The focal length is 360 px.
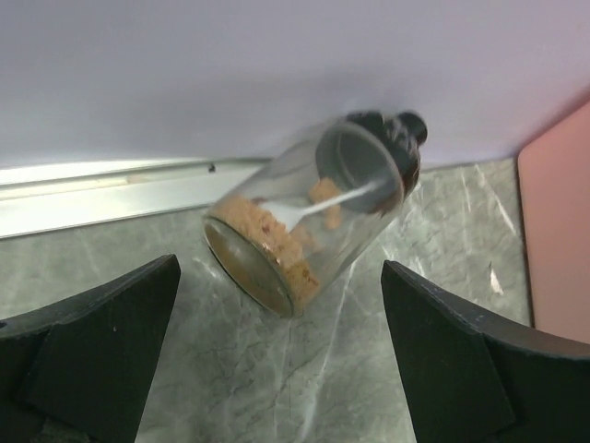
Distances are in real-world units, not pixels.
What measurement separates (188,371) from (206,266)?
0.171ft

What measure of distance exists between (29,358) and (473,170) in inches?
11.64

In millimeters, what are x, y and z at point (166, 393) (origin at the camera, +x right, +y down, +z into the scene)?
(-59, 78, 166)

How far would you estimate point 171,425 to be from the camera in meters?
0.16

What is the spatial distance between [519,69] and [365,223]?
133 millimetres

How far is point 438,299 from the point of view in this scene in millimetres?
99

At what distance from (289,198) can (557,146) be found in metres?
0.22

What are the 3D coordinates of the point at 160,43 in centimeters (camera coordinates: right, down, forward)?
(-5.0, -6.8, 13.5)

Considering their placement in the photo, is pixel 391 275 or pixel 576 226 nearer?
pixel 391 275

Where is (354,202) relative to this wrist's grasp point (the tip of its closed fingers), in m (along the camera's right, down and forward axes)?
(0.034, -0.027, 0.017)

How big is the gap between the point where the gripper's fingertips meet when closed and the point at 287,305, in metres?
0.02

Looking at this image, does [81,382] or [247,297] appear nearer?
[81,382]

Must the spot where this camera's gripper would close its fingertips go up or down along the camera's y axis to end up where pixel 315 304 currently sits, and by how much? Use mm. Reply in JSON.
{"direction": "down", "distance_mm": 27}

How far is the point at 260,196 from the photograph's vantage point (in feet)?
0.52

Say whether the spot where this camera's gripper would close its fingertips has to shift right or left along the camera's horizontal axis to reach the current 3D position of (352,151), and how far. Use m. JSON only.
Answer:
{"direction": "right", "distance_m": 0.034}

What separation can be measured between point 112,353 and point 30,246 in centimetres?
10.6

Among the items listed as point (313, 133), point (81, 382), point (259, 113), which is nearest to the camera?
point (81, 382)

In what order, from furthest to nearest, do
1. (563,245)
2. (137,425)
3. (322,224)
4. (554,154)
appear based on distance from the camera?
(554,154)
(563,245)
(322,224)
(137,425)

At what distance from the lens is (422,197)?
0.26 meters

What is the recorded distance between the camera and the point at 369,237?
180 mm

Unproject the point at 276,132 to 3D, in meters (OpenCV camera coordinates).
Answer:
(-0.010, -0.052, 0.205)

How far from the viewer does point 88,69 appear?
13.7 cm

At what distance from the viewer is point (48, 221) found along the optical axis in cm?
17.5

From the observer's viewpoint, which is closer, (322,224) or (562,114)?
(322,224)

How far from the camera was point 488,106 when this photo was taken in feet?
0.78

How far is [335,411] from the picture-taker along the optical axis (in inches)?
7.35

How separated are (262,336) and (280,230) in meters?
0.07
